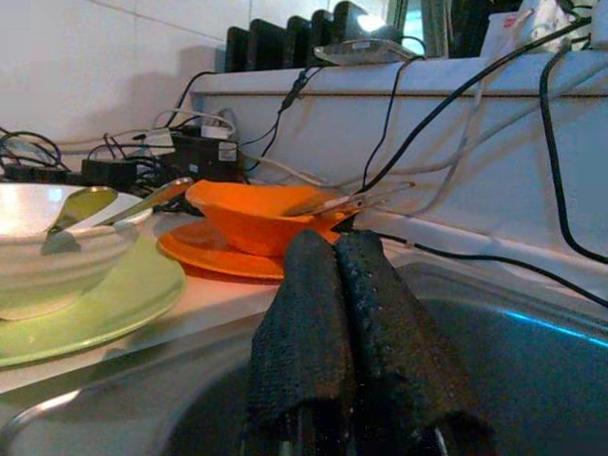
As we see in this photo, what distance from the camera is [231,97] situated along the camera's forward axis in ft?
2.501

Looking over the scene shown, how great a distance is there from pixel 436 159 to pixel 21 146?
2.214 ft

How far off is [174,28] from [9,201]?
0.638m

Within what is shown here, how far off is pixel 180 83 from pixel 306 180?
41.2 centimetres

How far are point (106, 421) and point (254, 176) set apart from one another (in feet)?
1.842

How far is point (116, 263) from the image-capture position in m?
0.244

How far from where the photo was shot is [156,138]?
2.195 feet

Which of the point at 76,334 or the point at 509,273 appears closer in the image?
the point at 76,334

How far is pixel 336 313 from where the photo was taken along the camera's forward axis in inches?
2.60

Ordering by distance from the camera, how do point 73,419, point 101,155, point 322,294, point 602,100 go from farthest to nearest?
point 101,155 → point 602,100 → point 73,419 → point 322,294

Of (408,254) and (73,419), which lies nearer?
(73,419)

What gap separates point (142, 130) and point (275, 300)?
802 mm

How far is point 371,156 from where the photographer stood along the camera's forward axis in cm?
49.5

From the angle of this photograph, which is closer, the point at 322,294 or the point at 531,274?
the point at 322,294

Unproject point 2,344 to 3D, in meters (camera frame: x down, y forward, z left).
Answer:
(0.062, 0.195, 0.154)

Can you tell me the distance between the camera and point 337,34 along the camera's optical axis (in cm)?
60.4

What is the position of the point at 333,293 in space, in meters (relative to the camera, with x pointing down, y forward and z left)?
(0.013, 0.071, -0.006)

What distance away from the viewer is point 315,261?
0.080 meters

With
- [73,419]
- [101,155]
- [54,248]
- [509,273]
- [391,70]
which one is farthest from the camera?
[101,155]

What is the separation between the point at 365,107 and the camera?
20.73 inches

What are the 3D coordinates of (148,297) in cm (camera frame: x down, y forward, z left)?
(5.0, 25.6, 10.4)

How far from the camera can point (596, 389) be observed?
296 mm

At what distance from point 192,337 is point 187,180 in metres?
0.102
